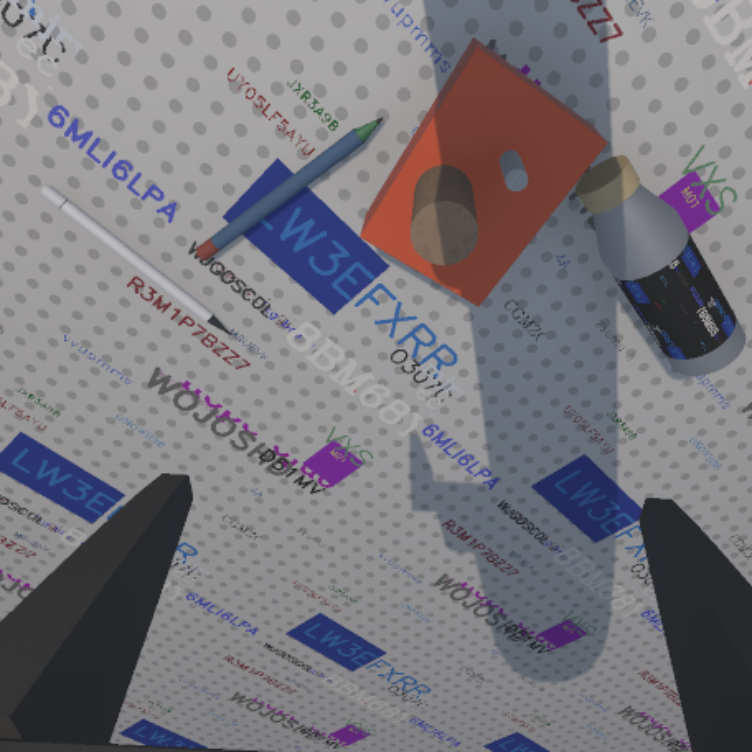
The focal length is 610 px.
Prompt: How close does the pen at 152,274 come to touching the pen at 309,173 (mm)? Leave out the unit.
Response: 29

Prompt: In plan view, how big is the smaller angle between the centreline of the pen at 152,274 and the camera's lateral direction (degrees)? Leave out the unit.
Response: 44

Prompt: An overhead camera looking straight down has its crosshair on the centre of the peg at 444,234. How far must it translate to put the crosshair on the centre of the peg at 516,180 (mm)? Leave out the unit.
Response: 37

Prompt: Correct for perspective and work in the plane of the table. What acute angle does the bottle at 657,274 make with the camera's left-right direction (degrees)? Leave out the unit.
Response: 50

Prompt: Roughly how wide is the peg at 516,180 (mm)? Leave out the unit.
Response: 10

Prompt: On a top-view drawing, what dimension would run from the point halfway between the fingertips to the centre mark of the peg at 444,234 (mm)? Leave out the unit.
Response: 9

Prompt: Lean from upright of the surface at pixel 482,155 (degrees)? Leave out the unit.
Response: 90

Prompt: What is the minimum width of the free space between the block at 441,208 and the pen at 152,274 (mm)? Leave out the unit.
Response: 121

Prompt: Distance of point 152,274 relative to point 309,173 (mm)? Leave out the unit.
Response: 120

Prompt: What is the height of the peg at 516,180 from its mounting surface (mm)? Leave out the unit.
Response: 31

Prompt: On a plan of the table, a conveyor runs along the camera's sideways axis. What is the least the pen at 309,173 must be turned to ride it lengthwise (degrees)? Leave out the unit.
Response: 38

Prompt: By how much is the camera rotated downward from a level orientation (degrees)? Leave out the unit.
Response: 54

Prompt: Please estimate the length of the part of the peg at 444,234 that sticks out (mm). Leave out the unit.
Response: 52

